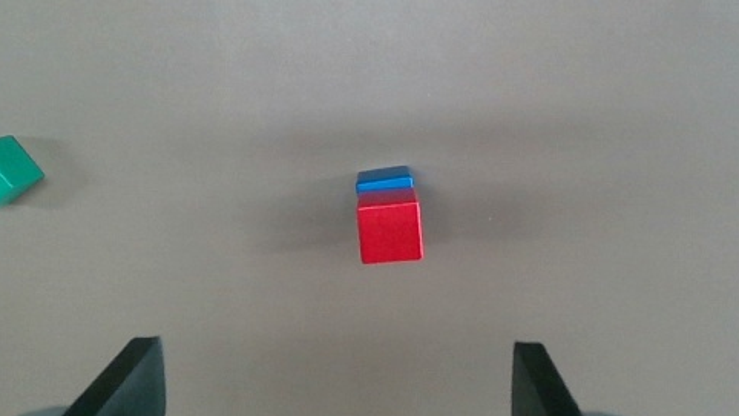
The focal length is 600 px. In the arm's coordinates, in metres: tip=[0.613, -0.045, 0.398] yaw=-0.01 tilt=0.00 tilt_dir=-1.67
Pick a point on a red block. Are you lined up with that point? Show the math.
Red block: pixel (390, 234)
Spot straight below the gripper: (367, 149)
Offset right in the image ≈ 0.020 m
Offset up in the image ≈ -0.054 m
Image right, in the arm's axes = (cos(yaw), sin(yaw)) = (cos(-0.01), sin(-0.01)) = (1.000, -0.010)
Image up, in the arm's axes = (-sin(yaw), cos(yaw)) = (0.010, 1.000)
Move = offset right · image right + offset up · image up = 0.020 · (1.000, -0.010) + (-0.054) · (0.010, 1.000) = (0.019, -0.054) m
New position = tip + move = (0.613, -0.045) + (0.019, -0.054) = (0.632, -0.099) m
Length of the move = √(0.019² + (-0.054)²) = 0.057 m
Lined up (within 0.02 m)? 0.057 ≥ 0.02, so no
